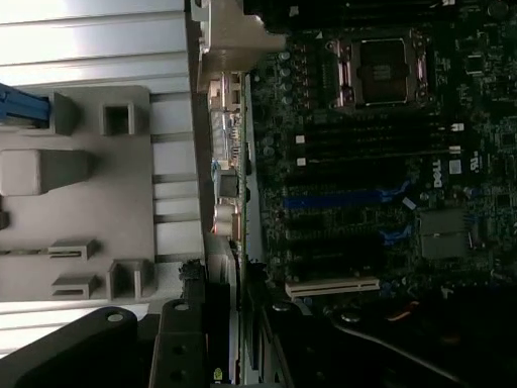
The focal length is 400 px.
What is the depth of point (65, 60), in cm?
38.7
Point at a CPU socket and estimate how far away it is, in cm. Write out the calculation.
Location: (380, 74)
Edges: (335, 73), (426, 66)
Span in the image = √((426 − 335)² + (73 − 66)²) = 91 px
Real span ≈ 8.6 cm
Depth = focal length × real span ÷ span in the image = 400 × 8.6 ÷ 91 = 37.8 cm
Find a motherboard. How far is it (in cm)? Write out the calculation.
Location: (389, 127)
Edges: (387, 26), (389, 295)
Span in the image = √((389 − 387)² + (295 − 26)²) = 269 px
Real span ≈ 25.4 cm
Depth = focal length × real span ÷ span in the image = 400 × 25.4 ÷ 269 = 37.8 cm
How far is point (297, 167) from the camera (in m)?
0.37
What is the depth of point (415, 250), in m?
0.38
